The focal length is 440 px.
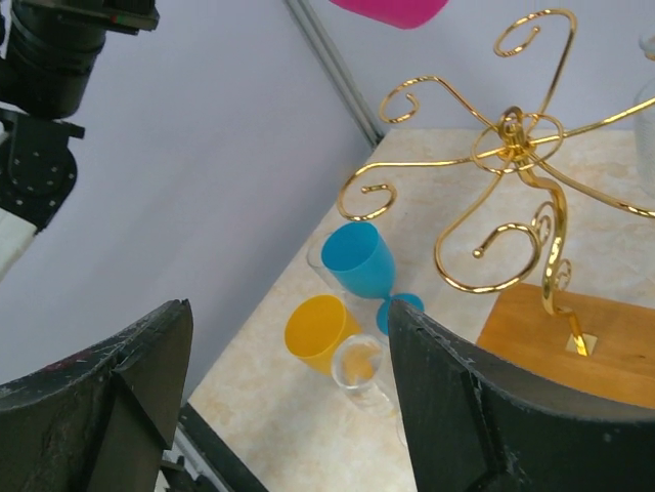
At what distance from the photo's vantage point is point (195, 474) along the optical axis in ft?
2.19

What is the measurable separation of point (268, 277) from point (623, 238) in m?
0.61

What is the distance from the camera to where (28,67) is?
296mm

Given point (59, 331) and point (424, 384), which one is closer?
point (424, 384)

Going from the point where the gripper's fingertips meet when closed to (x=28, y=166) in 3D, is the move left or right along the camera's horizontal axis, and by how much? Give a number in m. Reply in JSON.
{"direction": "left", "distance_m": 0.209}

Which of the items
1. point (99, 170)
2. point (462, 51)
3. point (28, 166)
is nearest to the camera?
point (28, 166)

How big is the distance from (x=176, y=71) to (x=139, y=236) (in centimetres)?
28.0

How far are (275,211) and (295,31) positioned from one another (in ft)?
1.15

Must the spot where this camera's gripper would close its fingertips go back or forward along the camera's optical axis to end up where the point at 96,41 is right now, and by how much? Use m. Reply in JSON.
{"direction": "forward", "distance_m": 0.150}

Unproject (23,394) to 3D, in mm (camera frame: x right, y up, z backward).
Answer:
(-51, -25, -70)

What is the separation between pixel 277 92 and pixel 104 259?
1.447 ft

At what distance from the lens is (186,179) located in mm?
764

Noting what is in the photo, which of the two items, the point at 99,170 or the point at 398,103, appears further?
the point at 398,103

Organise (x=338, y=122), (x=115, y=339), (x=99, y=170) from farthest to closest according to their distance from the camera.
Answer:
(x=338, y=122), (x=99, y=170), (x=115, y=339)

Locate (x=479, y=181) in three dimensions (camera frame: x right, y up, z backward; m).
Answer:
(0.252, 0.107, -0.756)

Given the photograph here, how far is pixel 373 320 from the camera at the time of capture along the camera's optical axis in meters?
0.69

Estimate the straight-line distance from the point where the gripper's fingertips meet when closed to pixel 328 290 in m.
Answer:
0.63

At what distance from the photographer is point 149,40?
675 mm

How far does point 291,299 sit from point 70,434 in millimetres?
745

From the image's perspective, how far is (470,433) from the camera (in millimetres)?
83

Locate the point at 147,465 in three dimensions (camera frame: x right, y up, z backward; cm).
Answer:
(-4.4, -5.4, -10.4)

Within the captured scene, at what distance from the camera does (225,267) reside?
0.85m

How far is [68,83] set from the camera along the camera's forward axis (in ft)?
1.03

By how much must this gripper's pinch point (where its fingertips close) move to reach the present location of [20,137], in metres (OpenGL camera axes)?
(-0.209, 0.100, -0.157)

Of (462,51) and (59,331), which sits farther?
(462,51)

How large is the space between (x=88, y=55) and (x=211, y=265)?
0.56 m

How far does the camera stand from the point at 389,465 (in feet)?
1.76
